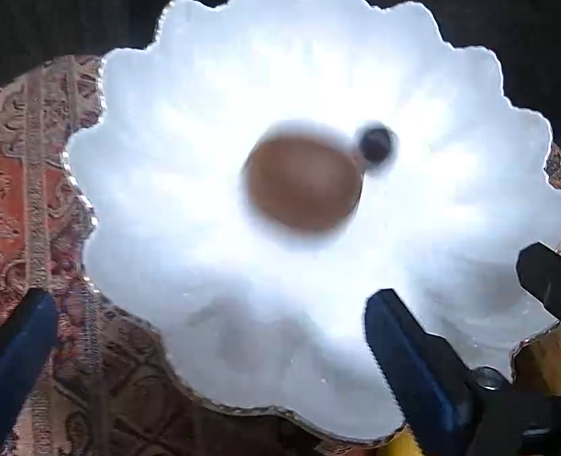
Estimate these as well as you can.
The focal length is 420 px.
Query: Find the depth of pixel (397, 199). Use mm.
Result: about 264 millimetres
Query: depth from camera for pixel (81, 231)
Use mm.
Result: about 227 millimetres
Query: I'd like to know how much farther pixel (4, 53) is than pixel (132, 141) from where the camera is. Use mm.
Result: about 135 millimetres
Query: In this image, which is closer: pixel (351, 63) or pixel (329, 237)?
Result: pixel (329, 237)
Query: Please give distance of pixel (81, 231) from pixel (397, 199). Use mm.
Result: about 198 millimetres
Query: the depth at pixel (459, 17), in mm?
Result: about 343 millimetres
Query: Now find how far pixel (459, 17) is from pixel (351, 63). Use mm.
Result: about 160 millimetres
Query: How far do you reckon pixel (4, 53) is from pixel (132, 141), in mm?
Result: about 291 millimetres
